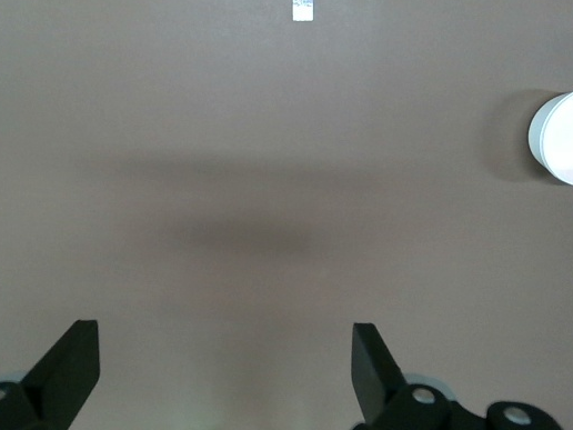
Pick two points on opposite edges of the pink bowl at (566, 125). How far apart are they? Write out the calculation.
True size ≈ 11.0 cm
Edges: (566, 93), (566, 183)
Size in the image = 183 − 93 = 90 px
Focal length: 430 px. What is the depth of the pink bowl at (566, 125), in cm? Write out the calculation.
Depth = focal length × true size / size in the image = 430 × 11.0 / 90 = 52.6 cm
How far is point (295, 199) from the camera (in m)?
0.571
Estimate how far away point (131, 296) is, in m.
0.611
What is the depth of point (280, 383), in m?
0.639
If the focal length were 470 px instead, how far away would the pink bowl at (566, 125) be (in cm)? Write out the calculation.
Depth = focal length × true size / size in the image = 470 × 11.0 / 90 = 57.4 cm
